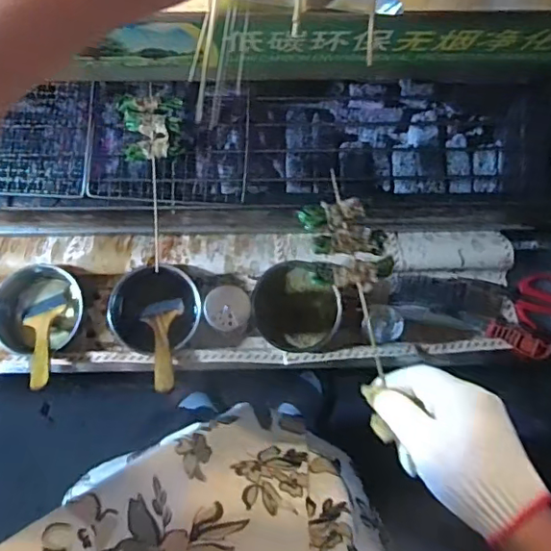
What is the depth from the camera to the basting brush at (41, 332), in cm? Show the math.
Opposite edges: (55, 294), (32, 390)
True size across the line of sight ≈ 14.4 cm
Apparent size = sqrt((55 - 32)^2 + (390 - 294)^2) = 99 px
Focal length ≈ 540 px
Distance = focal length * true size / apparent size = 540 * 14.4 / 99 = 78.5 cm
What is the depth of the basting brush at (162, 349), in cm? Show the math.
Opposite edges: (168, 300), (157, 392)
True size across the line of sight ≈ 13.6 cm
Apparent size = sqrt((168 - 157)^2 + (392 - 300)^2) = 93 px
Distance = focal length * true size / apparent size = 540 * 13.6 / 93 = 79.0 cm
